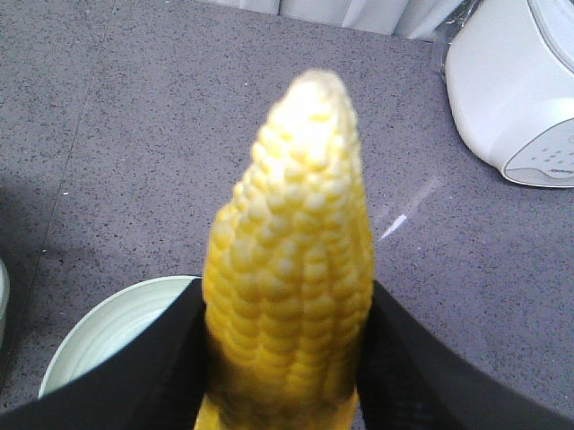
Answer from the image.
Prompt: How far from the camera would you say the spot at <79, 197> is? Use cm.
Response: 41.1 cm.

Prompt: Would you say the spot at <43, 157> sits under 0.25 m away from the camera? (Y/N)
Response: N.

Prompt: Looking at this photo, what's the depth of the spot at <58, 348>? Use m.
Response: 0.337 m.

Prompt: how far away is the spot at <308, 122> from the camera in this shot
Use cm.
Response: 8.3 cm.

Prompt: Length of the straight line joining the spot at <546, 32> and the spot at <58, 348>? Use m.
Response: 0.466 m.

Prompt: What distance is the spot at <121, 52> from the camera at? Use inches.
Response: 19.3 in.

